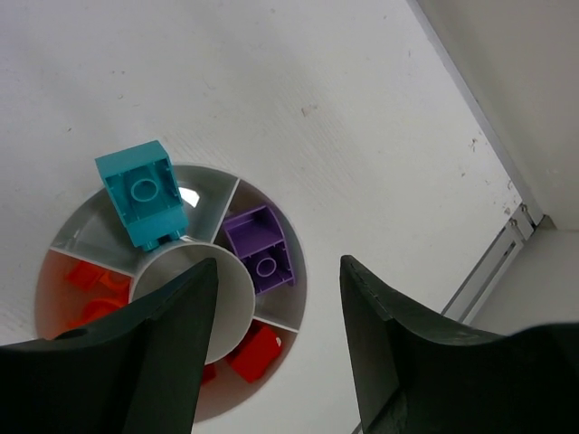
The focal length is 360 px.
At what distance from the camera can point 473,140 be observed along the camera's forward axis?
0.418 meters

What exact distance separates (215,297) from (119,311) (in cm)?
5.4

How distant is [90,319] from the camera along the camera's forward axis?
0.205 metres

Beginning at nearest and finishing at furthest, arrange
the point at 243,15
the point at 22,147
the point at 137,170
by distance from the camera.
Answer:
the point at 137,170 < the point at 22,147 < the point at 243,15

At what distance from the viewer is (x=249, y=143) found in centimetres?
30.9

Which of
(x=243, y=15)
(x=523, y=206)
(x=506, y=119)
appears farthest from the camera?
(x=523, y=206)

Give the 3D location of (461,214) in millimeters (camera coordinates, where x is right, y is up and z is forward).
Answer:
(196, 6, 410)

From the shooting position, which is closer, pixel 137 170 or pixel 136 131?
pixel 137 170

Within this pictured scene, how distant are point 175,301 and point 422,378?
6.6 cm

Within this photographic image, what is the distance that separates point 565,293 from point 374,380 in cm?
44.5

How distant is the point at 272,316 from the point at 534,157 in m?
0.407

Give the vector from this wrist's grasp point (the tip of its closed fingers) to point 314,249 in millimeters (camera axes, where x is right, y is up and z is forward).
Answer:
(26, -8, 185)

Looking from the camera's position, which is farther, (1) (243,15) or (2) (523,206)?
(2) (523,206)

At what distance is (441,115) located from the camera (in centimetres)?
39.8

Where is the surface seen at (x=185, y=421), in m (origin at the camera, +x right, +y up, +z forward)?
(-0.031, -0.059, 0.103)

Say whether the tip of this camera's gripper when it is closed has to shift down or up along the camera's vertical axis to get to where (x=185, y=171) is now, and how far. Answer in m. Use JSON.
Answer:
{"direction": "up", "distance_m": 0.047}

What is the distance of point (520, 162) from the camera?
452 millimetres

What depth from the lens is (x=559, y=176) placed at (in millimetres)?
438

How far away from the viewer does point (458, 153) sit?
40.8 centimetres

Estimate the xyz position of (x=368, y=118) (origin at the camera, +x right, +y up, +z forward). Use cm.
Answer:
(7.7, 10.1, 35.9)

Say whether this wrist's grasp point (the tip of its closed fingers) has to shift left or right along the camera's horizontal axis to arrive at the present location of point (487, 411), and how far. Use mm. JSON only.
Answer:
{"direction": "right", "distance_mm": 30}

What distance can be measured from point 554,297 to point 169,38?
49.1 centimetres

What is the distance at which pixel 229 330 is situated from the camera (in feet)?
0.631

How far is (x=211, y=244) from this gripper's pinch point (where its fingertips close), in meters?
0.048

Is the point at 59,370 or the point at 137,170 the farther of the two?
the point at 137,170

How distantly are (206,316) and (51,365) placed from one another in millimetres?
84

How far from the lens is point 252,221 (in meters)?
0.227
